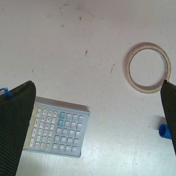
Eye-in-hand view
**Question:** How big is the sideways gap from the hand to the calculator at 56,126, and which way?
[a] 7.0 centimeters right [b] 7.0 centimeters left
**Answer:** [b]

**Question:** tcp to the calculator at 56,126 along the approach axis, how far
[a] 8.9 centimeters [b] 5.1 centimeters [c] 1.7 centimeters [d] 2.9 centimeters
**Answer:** [b]

